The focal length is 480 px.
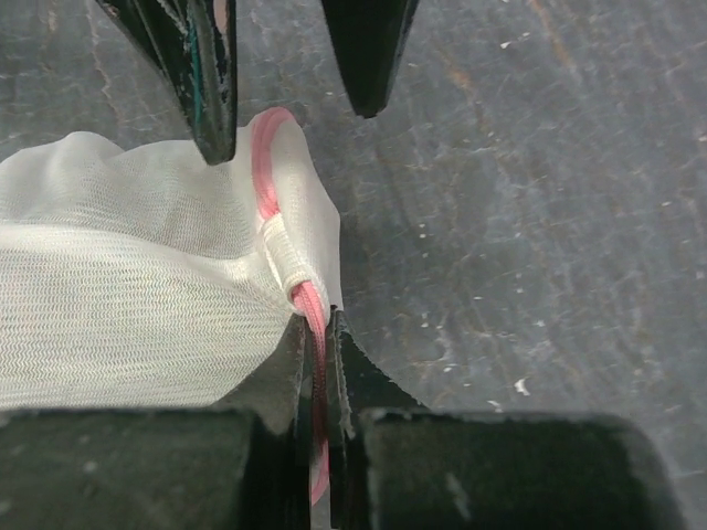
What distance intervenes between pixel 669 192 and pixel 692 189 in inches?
0.88

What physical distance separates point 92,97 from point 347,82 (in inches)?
8.47

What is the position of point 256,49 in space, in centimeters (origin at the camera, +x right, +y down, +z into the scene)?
(-6.9, -15.4, 33.7)

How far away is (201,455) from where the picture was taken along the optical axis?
0.103ft

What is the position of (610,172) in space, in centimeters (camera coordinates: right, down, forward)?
(19.9, -7.2, 38.1)

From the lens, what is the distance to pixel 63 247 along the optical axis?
14.7 centimetres

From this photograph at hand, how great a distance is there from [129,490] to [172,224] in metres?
0.153

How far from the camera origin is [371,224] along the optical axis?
1.057 ft

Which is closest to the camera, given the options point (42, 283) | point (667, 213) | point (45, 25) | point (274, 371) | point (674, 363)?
point (274, 371)

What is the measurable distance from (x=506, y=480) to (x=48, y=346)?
0.155 m

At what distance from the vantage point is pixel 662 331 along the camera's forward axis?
35.5 cm

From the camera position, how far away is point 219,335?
0.489 feet

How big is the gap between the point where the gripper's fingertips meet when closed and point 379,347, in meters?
0.159

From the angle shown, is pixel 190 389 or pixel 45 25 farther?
pixel 45 25

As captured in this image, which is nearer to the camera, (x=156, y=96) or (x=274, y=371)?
(x=274, y=371)

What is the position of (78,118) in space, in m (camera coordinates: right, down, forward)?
(-0.175, -0.094, 0.294)

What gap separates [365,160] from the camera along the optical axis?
0.333 m

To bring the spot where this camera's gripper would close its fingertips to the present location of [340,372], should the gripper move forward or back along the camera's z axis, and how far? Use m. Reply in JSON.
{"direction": "back", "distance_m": 0.055}

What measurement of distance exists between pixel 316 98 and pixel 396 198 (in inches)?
3.57

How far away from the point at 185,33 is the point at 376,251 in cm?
21.9

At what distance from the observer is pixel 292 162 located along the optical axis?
153 millimetres

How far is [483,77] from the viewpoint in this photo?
1.236ft

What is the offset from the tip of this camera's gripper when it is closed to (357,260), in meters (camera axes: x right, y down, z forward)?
(0.012, -0.020, 0.164)

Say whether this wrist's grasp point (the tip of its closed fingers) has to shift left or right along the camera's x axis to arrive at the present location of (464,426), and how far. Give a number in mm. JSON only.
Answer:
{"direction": "right", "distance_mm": 18}

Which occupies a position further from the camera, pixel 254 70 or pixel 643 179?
pixel 643 179

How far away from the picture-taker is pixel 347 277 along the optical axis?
30.9 centimetres

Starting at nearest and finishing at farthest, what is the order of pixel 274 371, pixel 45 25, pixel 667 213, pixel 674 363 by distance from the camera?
pixel 274 371, pixel 45 25, pixel 674 363, pixel 667 213
